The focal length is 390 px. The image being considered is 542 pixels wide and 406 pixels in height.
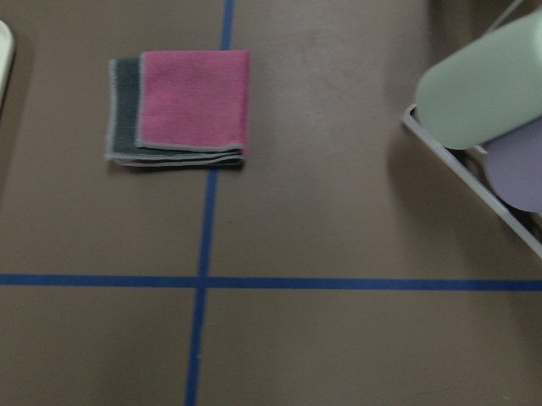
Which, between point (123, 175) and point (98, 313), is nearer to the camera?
point (98, 313)

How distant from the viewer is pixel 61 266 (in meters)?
0.364

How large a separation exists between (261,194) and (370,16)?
0.228 metres

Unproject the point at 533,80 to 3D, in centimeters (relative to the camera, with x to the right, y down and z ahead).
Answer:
(17.7, -8.2, 26.2)

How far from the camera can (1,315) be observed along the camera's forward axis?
35.5 centimetres

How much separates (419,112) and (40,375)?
15.98 inches

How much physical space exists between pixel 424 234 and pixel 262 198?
6.24 inches

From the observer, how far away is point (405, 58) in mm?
408

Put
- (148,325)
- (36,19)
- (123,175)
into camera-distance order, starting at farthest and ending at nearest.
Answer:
(36,19), (123,175), (148,325)

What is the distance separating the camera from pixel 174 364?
1.143 ft

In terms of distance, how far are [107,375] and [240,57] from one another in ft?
1.076

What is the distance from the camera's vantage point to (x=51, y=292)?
35.9 cm

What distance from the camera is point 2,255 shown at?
1.198 feet

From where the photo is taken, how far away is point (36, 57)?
1.335 ft

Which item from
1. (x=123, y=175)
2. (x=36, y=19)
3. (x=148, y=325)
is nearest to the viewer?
(x=148, y=325)

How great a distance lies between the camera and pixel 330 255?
36.9 cm

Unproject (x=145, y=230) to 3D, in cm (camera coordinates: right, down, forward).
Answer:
(-12.0, 2.7, 37.1)

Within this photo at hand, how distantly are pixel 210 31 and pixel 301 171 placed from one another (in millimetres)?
180

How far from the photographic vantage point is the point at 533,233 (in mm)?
367

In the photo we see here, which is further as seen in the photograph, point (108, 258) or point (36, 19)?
point (36, 19)

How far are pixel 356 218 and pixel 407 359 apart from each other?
0.135 metres

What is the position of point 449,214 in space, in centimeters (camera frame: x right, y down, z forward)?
(17.2, 1.2, 37.7)

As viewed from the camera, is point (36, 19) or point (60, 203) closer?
point (60, 203)
